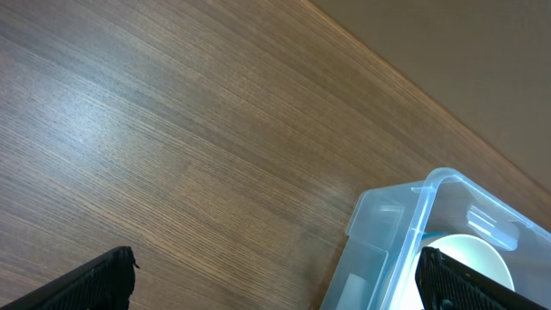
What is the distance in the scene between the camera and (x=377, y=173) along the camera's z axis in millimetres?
416

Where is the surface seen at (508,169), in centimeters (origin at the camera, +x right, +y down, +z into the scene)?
(39.7, 2.5, 49.3)

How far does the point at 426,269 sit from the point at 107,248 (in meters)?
0.318

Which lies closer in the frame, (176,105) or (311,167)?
(176,105)

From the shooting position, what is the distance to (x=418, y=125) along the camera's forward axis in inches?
17.62

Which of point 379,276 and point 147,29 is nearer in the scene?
point 379,276

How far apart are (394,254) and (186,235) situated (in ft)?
0.721

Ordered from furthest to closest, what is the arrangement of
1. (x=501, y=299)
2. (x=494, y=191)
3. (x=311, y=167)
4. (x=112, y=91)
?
(x=494, y=191) > (x=311, y=167) > (x=112, y=91) > (x=501, y=299)

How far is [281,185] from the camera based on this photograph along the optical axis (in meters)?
0.372

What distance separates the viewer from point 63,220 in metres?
0.299

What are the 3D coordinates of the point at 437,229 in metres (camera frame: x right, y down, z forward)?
(0.203, 0.093, 0.363)

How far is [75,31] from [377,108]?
1.278ft

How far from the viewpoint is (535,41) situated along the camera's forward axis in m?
0.304

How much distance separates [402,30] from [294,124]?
0.611 feet

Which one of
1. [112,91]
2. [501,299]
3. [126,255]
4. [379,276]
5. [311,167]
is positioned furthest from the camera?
[311,167]

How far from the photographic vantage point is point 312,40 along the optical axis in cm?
41.1

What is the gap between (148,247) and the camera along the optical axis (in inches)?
12.57

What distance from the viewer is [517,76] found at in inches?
13.88

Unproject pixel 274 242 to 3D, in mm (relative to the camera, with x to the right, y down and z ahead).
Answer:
(-1, 107, 361)

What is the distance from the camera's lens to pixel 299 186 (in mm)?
379

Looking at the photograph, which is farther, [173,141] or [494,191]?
[494,191]

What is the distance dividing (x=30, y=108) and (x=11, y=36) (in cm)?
7.8

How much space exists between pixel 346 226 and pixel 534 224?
201mm
